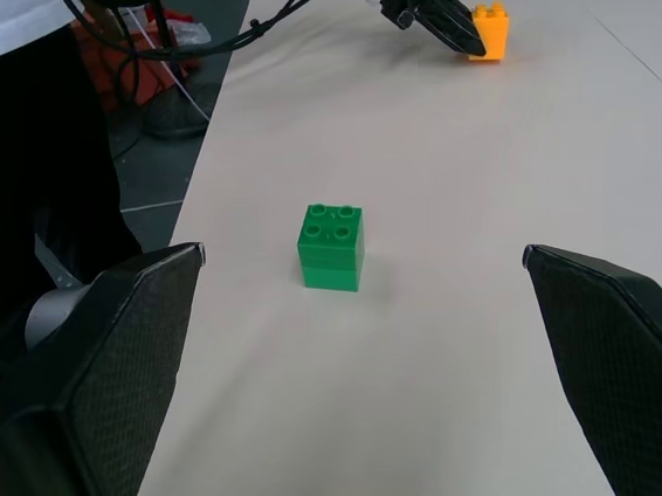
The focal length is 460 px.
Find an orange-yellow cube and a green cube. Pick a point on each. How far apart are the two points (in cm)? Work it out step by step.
Orange-yellow cube: pixel (491, 31), depth ≈ 42.1 cm
Green cube: pixel (332, 243), depth ≈ 24.1 cm
Gap across the image ≈ 23.4 cm
Depth gap = 42.1 - 24.1 = 18.0 cm
Total distance = sqrt(gap across the image^2 + depth gap^2) = sqrt(23.4^2 + 18.0^2) = 29.5 cm
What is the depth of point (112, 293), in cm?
7.0
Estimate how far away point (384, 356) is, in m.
0.23
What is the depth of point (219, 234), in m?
0.30
